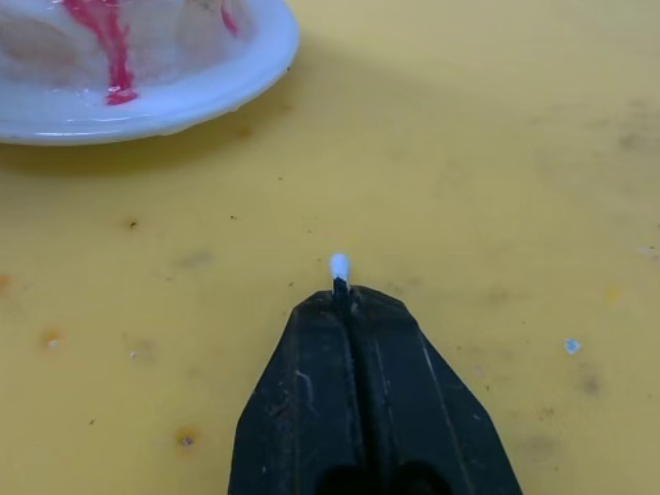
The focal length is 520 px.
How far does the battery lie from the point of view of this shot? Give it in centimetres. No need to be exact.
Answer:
Can't see any battery
